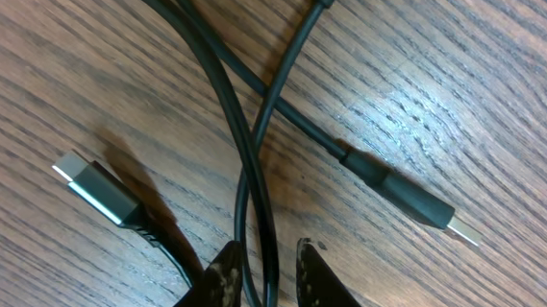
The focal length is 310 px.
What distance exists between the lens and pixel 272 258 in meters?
0.110

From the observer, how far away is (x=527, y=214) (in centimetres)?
10.9

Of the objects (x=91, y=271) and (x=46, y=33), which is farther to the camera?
(x=91, y=271)

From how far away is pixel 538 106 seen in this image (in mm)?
100

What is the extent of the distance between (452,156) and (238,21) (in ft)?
0.273

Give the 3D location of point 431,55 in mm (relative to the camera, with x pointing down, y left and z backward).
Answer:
(-31, -49, -97)

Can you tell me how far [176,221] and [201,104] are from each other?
45 millimetres

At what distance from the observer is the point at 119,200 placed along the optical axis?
104mm

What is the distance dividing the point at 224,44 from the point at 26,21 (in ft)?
0.214

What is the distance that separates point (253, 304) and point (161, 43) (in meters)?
0.099

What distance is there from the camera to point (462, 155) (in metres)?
0.105

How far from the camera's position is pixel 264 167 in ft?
0.356

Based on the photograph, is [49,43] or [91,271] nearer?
[49,43]

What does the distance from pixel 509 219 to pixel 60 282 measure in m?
0.172

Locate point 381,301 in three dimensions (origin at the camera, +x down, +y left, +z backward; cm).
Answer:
(5.7, -4.1, -12.1)

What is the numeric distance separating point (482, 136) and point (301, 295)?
78mm

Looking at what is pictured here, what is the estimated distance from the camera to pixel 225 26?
3.82 inches

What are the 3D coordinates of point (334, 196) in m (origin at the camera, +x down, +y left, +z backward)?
(0.015, -0.021, -0.110)

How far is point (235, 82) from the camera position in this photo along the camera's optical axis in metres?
0.101

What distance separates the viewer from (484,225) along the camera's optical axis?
0.364 ft
